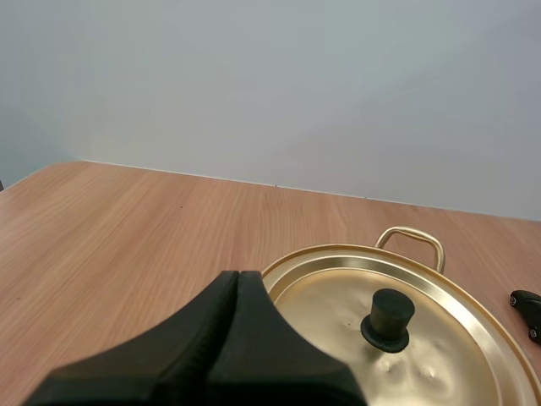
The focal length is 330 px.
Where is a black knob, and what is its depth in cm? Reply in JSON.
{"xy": [384, 326], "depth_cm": 17.9}
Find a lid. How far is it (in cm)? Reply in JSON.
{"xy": [453, 355], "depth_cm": 19.5}
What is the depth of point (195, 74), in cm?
42.5
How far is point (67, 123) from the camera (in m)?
0.472
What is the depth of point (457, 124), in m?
0.436
